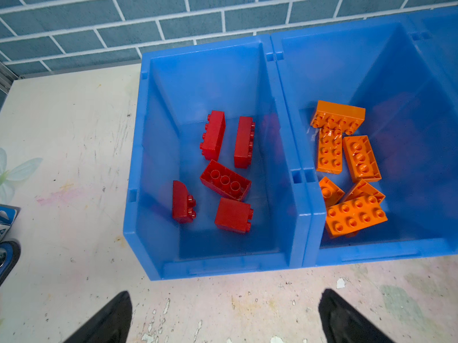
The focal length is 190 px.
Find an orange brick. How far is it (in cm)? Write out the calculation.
Position in the image: (358, 151)
Opposite edges: (355, 136), (367, 181)
Span in pixels = √((367 − 355)² + (181 − 136)²) = 47 px
Real span ≈ 6.1 cm
Distance from the camera = focal length × real span / span in pixels = 190 × 6.1 / 47 = 24.7 cm
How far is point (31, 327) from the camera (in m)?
0.24
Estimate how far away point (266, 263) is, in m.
0.19
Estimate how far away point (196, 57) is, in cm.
22.5
